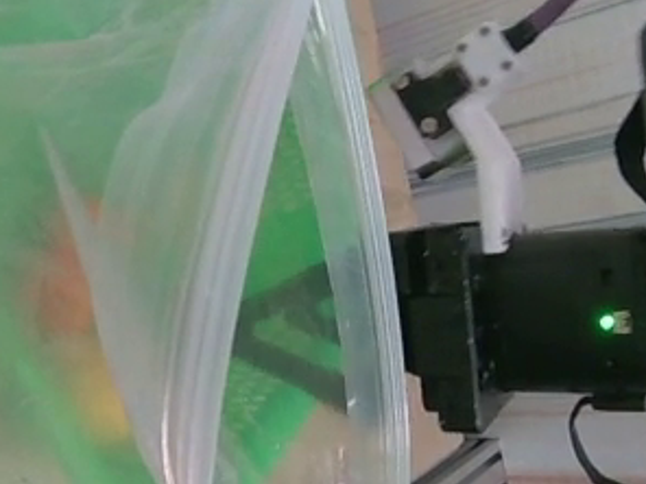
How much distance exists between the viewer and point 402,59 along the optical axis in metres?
0.824

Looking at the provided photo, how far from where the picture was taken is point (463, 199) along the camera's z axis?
809 millimetres

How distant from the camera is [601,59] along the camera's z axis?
73.6 cm

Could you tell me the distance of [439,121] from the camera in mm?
306

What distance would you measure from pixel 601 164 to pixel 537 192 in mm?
57

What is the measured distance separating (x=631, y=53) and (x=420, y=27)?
0.185 metres

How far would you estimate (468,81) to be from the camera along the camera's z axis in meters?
0.300

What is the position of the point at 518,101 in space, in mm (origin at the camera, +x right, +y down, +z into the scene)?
(167, -123, 776)

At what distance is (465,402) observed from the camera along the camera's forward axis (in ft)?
0.914

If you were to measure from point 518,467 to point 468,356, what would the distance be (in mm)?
584

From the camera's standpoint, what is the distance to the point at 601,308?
0.285 meters

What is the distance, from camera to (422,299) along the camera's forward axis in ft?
0.930

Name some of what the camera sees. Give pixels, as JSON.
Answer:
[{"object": "thin press-seal zipper strip", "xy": [238, 140]}]

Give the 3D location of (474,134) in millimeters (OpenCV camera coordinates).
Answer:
(50, -36, 298)
